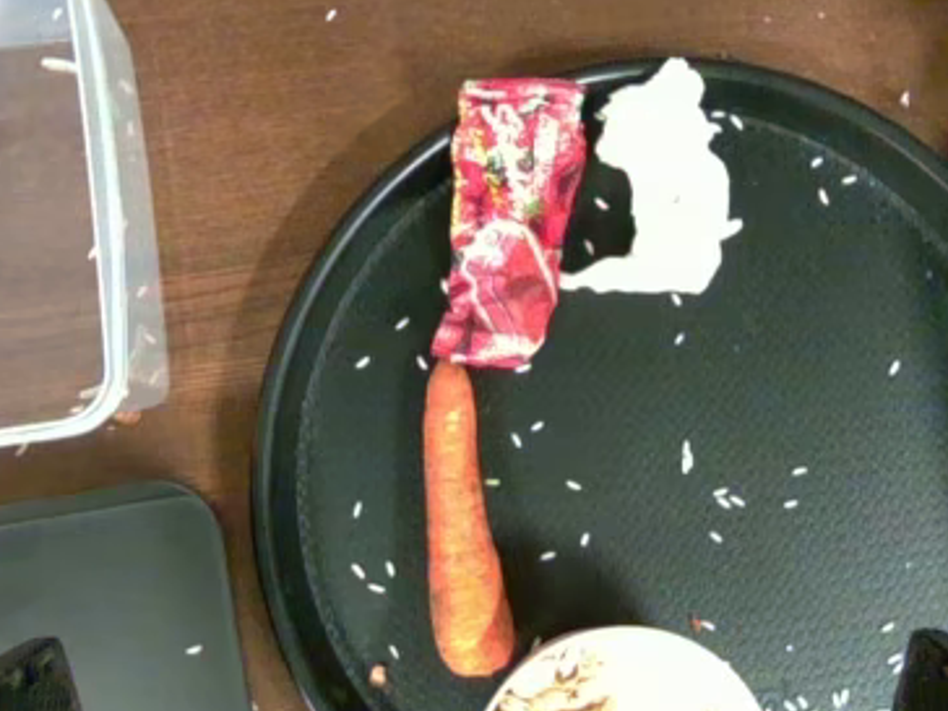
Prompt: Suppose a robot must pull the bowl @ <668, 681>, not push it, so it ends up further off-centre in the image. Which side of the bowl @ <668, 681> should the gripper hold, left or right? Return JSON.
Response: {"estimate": "right"}

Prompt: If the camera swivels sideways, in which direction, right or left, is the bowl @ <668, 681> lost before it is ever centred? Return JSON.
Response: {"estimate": "left"}

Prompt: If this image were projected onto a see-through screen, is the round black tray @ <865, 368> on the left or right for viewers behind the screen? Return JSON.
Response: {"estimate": "left"}

